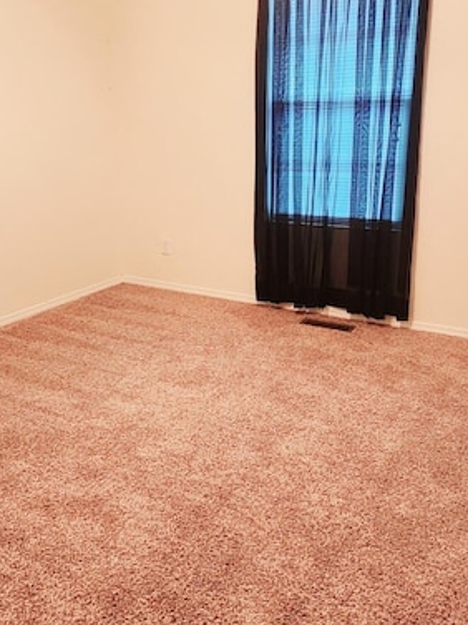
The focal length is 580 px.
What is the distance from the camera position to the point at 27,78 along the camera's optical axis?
11.6 ft

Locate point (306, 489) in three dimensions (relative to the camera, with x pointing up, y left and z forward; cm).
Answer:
(-63, -24, 209)

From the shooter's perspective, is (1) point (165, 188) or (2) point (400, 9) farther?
(1) point (165, 188)

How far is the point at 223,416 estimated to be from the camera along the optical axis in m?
2.57

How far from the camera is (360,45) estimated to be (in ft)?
10.8

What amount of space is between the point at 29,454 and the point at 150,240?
244 cm

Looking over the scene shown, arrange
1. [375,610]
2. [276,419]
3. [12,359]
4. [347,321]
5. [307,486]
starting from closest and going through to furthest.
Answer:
1. [375,610]
2. [307,486]
3. [276,419]
4. [12,359]
5. [347,321]

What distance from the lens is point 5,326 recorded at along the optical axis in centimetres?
363

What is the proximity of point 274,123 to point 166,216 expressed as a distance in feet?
3.60

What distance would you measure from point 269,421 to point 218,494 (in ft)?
1.84

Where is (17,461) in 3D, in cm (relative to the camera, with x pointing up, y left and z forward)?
(-58, 86, 220)

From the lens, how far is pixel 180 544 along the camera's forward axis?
1796 millimetres

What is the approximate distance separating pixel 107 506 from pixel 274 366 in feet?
4.43

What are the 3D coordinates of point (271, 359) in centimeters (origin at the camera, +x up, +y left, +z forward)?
(-26, -18, 317)

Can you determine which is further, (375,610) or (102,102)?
(102,102)

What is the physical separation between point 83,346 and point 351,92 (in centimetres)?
212

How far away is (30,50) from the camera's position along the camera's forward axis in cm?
353

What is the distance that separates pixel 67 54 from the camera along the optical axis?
149 inches

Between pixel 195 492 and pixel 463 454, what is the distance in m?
1.06

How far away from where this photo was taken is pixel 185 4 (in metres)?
3.79

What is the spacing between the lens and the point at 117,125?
427cm

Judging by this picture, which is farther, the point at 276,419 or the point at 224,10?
the point at 224,10

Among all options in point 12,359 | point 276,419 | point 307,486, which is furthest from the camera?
point 12,359
